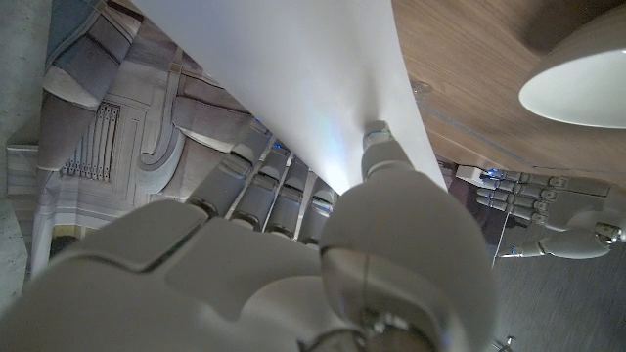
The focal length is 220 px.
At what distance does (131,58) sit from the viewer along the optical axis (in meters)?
0.54

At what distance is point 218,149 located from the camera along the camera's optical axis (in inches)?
24.78

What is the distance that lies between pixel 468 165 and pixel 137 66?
109.6 cm

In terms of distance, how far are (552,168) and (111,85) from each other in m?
1.14

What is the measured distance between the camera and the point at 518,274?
57.21 inches

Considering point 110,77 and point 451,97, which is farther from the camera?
point 110,77

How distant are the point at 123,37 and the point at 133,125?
190 millimetres

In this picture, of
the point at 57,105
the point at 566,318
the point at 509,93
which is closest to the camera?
the point at 509,93

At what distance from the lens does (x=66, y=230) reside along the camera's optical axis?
54.5cm

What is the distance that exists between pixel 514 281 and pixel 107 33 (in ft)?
7.48

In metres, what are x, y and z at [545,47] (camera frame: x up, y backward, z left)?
(0.138, -0.242, -0.263)

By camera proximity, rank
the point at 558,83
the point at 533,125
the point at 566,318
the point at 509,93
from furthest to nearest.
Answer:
1. the point at 566,318
2. the point at 533,125
3. the point at 509,93
4. the point at 558,83

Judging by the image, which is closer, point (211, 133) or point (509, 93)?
point (509, 93)

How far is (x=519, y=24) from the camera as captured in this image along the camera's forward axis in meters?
0.23

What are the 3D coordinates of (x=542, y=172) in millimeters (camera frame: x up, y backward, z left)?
(23, -616, -663)

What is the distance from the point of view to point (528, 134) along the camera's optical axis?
1.440ft

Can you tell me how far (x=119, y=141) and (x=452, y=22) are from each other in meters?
0.72

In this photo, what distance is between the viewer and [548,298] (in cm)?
149.1

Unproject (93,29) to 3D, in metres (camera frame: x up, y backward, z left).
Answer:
(0.319, -0.494, 0.489)

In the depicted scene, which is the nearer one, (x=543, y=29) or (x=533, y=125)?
(x=543, y=29)

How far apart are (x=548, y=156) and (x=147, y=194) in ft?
3.27

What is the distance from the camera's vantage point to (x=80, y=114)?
0.51 meters

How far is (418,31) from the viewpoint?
11.10 inches
